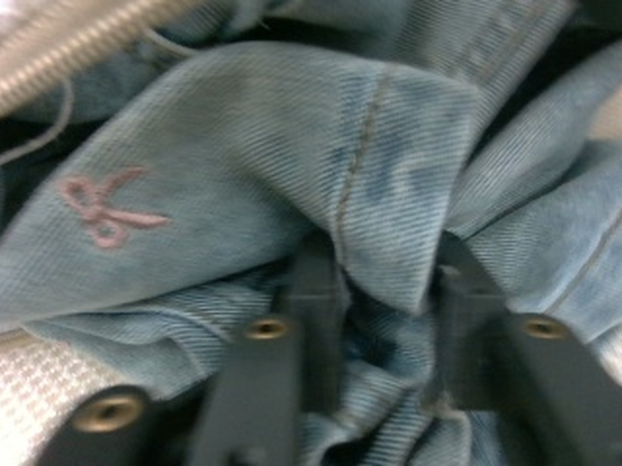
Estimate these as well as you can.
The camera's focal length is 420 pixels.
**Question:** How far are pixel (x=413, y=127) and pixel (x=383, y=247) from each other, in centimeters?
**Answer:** 2.3 centimeters

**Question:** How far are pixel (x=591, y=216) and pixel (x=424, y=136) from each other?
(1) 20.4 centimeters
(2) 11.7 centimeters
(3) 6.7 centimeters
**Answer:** 3

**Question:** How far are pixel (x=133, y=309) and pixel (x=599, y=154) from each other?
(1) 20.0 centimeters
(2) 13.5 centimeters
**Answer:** 2

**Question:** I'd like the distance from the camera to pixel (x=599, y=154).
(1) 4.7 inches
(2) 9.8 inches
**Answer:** 1

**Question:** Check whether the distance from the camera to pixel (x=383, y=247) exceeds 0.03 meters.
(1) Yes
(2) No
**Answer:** 1

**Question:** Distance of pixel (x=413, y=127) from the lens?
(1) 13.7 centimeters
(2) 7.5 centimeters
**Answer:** 2

